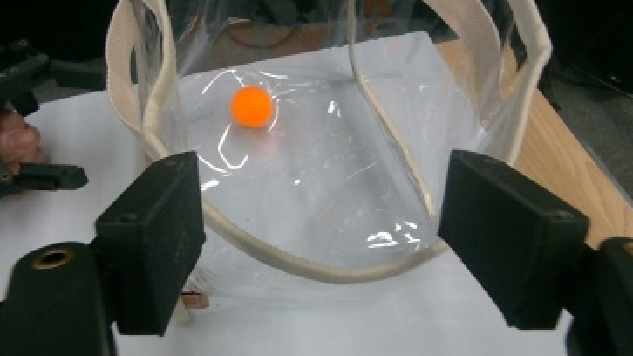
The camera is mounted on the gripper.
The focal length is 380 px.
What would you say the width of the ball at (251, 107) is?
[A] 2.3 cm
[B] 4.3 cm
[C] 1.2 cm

B

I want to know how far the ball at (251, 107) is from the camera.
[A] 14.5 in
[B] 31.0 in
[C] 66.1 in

A

